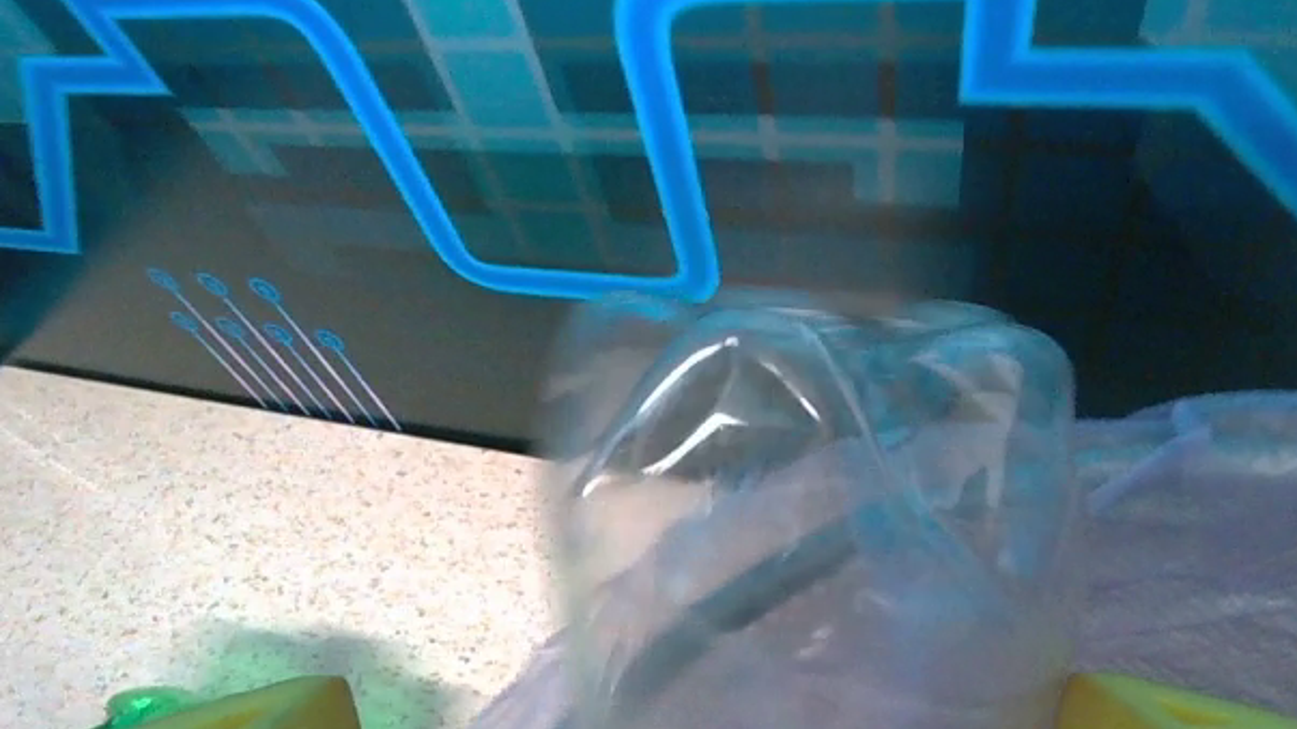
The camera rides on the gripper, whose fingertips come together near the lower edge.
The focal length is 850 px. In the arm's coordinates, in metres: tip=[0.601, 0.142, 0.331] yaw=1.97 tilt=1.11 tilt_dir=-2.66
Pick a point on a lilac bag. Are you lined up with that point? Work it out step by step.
Lilac bag: pixel (1235, 463)
Going straight down, the gripper lands: below the image
Offset right in the image ≈ 0.076 m
Offset up in the image ≈ 0.039 m
Image right, in the arm's axes = (cos(yaw), sin(yaw)) = (cos(1.97), sin(1.97)) = (-0.389, 0.921)
Image up, in the arm's axes = (-sin(yaw), cos(yaw)) = (-0.921, -0.389)
Move = offset right * image right + offset up * image up = 0.076 * (-0.389, 0.921) + 0.039 * (-0.921, -0.389) = (-0.065, 0.055) m
New position = tip + move = (0.601, 0.142) + (-0.065, 0.055) = (0.536, 0.197) m
Distance to move = sqrt((-0.065)^2 + 0.055^2) = 0.085 m
Lined up (within 0.02 m)? 0.085 >= 0.02, so no
